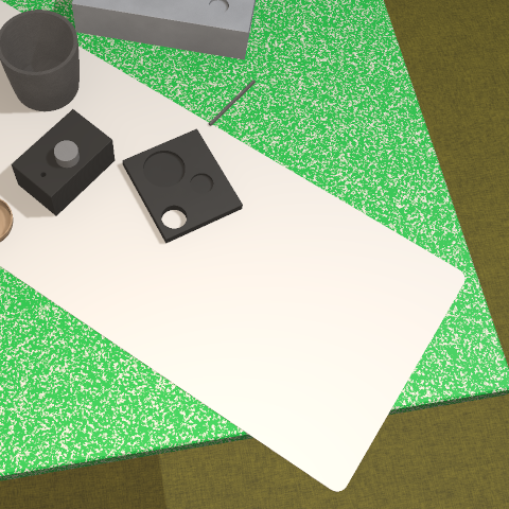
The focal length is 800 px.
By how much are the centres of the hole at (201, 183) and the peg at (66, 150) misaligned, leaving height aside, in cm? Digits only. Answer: 13.2
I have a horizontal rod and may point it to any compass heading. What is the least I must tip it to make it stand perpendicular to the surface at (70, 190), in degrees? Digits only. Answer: 0
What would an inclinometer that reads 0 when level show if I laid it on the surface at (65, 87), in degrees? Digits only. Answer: 85
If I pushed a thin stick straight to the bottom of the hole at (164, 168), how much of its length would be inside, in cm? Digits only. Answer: 0.5
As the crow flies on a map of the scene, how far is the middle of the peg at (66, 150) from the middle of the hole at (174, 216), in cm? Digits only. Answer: 11.5
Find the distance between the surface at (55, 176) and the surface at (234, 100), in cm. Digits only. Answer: 21.7
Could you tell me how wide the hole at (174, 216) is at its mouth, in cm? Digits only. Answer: 2.5
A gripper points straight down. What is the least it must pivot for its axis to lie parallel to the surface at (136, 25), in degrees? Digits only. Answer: 0
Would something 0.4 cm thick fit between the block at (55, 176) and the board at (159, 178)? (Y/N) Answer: Y.
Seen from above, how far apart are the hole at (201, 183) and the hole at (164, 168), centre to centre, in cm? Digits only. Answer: 4.2
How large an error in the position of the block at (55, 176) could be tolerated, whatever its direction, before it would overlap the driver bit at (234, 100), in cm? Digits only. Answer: 10.7
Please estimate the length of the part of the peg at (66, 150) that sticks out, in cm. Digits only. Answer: 1.3
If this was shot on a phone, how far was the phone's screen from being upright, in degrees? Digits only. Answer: 66
